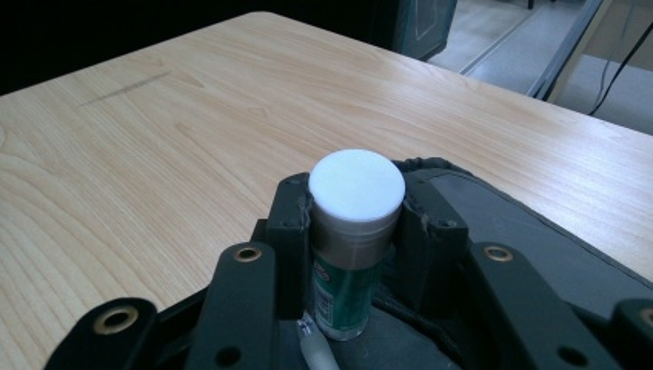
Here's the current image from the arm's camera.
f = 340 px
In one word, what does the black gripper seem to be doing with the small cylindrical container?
Grasping
Which object, the white cap at pixel (356, 181) or the surface at (143, 34), has more distance to the camera?
the surface at (143, 34)
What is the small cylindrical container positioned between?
The black gripper's jaws
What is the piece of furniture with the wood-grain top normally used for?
It is normally used as a surface for working at or putting things on.
I need to know if the surface at (199, 247) is closer than 4 inches to the camera. True or false?
false
Determine the distance from the surface at (407, 117) to the white cap at pixel (356, 181).
~9 inches
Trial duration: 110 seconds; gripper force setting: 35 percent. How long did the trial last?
The trial lasted 110 seconds.
Estimate how far from the lens the surface at (407, 117) is.
~12 inches
